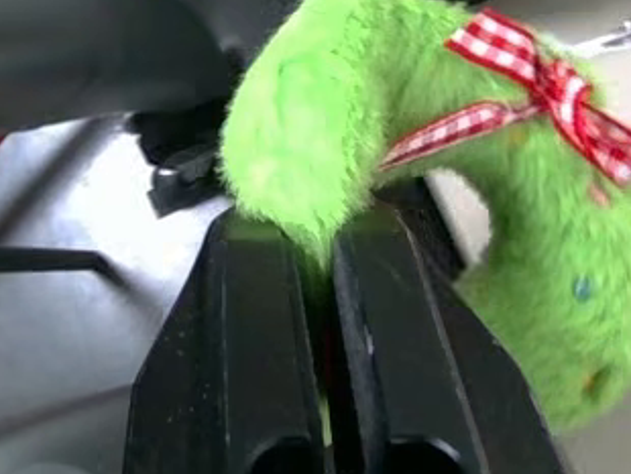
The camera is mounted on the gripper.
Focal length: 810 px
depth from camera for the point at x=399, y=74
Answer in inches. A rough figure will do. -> 4 in
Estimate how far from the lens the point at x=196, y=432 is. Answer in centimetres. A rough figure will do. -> 7 cm
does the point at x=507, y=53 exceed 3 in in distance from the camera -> yes
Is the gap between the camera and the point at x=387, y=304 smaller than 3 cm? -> no
